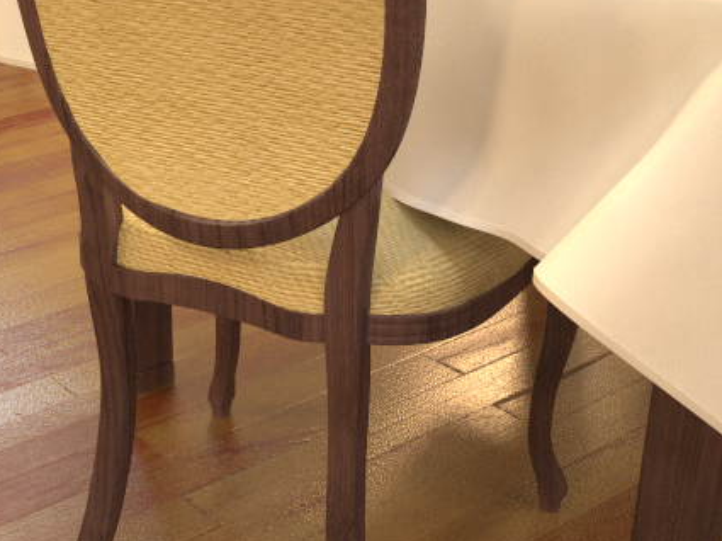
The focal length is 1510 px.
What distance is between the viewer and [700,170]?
1212mm

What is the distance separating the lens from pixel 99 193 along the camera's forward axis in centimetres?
154

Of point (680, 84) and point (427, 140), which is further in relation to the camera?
point (427, 140)

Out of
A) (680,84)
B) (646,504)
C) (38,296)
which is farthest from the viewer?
(38,296)

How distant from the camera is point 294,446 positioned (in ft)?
6.78

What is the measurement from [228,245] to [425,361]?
0.90m

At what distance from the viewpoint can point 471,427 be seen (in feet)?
7.00

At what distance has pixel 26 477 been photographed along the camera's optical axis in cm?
196

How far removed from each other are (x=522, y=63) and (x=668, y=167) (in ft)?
0.84

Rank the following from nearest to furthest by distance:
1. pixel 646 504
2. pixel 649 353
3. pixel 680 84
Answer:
pixel 649 353 < pixel 680 84 < pixel 646 504

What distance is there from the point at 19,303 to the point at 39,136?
2.81 feet

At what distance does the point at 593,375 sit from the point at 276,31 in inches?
43.0

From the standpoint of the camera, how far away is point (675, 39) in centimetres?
131

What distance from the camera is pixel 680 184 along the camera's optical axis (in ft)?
3.97

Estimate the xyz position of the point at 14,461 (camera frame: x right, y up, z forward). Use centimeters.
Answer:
(-47, -26, 200)

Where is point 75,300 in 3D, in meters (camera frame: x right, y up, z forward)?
(-0.47, -0.05, 2.48)

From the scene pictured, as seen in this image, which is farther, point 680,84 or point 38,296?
point 38,296

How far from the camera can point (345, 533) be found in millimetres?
1556

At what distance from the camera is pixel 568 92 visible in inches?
55.1

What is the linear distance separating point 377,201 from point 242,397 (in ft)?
2.76

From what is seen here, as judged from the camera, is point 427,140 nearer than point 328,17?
No

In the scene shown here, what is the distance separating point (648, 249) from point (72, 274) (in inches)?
60.9

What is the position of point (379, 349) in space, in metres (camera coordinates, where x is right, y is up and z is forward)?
(0.03, -0.12, 2.35)
